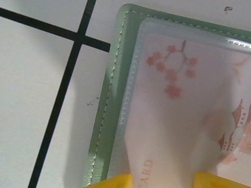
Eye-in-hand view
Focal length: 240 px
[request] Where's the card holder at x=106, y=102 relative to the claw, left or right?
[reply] Left, I think.
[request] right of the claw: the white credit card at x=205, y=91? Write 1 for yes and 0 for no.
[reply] 1
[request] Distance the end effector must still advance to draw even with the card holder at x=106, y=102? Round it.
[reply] Roughly 1 in ahead of the tips.
